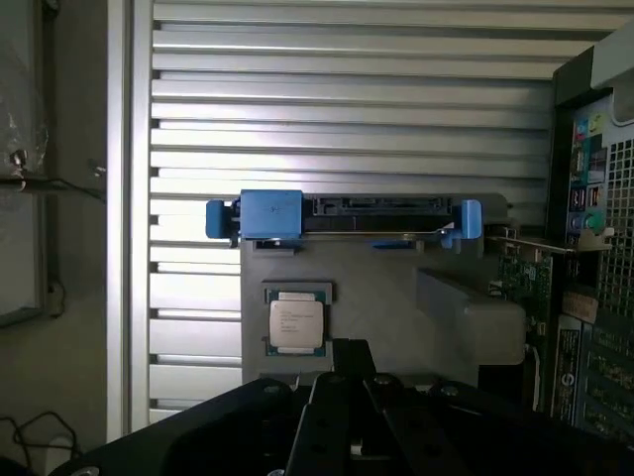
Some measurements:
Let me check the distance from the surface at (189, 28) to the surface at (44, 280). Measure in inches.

42.0 in

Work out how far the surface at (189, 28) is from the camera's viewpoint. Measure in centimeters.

32.1 cm

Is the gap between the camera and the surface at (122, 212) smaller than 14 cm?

no

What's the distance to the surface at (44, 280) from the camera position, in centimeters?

110.1 cm

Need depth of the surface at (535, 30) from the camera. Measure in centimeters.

31.1 cm

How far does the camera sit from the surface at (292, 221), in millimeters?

163 mm

